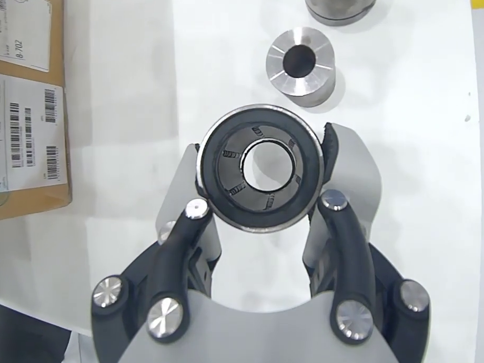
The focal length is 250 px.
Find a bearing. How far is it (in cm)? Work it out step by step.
Location: (213, 168)
Endpoints: (260, 104), (260, 232)
Apparent size = 232 - 104 = 128 px
Real size ≈ 4.9 cm
Distance from the camera = focal length * real size / apparent size = 250 * 4.9 / 128 = 9.6 cm
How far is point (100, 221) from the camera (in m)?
0.244
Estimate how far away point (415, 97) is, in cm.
16.1
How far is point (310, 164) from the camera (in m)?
0.094
